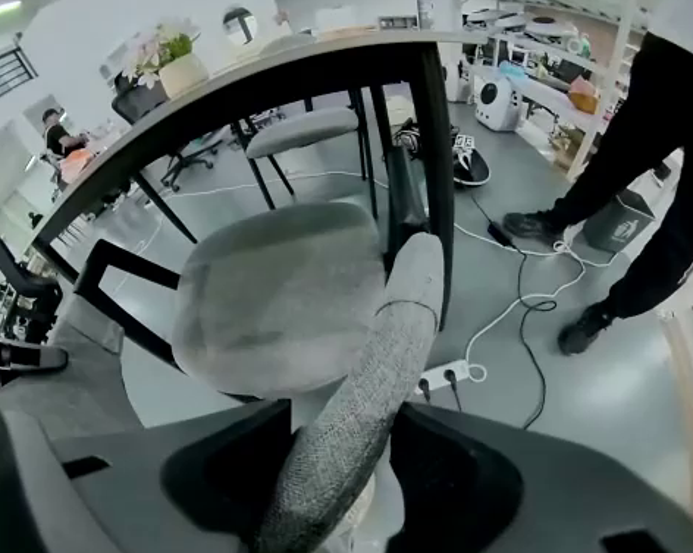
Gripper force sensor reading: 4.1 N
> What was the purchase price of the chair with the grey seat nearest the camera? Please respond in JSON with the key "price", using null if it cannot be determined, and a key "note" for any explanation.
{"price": null, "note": "The purchase price cannot be determined from the photo."}
> Range to the surface at (491, 257)?
82.3 cm
> Work out whether the power strip near (451, 377) or the surface at (319, 182) is the more distant one.
the surface at (319, 182)
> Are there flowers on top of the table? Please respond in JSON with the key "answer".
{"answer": "yes"}
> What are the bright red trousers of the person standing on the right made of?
The trousers of the person standing on the right are black rather than bright red, and their material cannot be confirmed from the photo.
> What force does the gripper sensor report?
The gripper force sensor reports 4.1 N.
